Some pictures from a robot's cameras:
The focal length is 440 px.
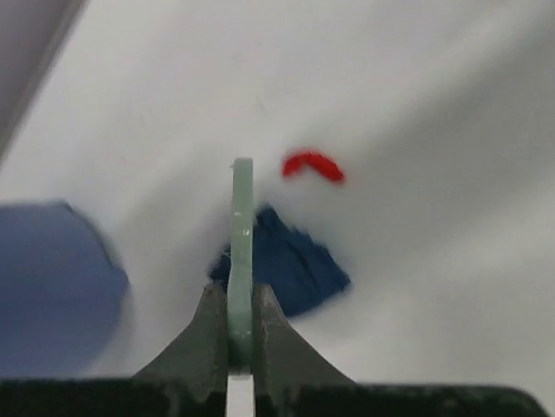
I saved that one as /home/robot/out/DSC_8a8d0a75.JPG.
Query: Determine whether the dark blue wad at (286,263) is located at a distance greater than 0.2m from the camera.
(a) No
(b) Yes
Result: (b) Yes
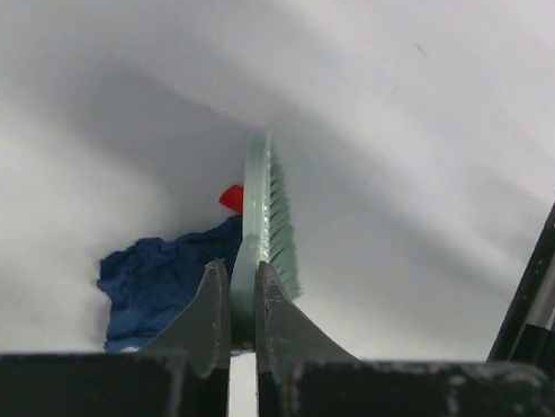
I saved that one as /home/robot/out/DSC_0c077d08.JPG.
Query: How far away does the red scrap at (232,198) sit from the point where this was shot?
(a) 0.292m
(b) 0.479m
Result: (a) 0.292m
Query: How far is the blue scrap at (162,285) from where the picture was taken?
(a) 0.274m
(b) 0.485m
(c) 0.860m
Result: (a) 0.274m
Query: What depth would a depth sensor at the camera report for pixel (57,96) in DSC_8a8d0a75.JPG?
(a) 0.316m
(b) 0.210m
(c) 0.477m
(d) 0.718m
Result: (c) 0.477m
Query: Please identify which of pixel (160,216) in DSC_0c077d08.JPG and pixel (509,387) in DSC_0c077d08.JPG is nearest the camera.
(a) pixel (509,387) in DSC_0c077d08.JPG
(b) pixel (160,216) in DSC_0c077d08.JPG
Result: (a) pixel (509,387) in DSC_0c077d08.JPG
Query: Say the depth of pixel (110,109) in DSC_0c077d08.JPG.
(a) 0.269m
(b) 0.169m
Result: (a) 0.269m
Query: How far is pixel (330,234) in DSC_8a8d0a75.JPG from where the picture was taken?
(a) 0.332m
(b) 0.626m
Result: (a) 0.332m
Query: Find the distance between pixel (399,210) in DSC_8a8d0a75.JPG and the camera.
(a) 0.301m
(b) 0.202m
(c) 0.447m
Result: (a) 0.301m
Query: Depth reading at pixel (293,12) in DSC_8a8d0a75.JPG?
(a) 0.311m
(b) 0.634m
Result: (a) 0.311m
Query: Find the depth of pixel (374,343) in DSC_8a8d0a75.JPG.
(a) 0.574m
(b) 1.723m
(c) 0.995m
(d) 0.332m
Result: (d) 0.332m
